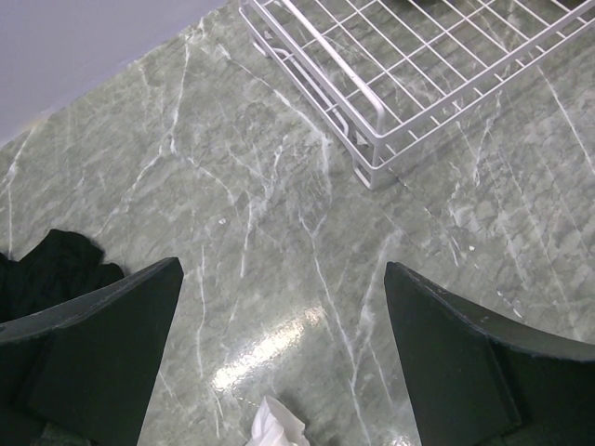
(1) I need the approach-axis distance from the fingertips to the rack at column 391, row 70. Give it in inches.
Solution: 13.1 in
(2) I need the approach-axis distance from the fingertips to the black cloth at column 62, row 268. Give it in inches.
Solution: 4.7 in
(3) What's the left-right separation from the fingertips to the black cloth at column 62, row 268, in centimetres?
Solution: 24.0 cm to the left
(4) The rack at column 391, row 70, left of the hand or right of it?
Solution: right
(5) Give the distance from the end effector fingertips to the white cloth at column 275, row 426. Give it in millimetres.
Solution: 191 mm
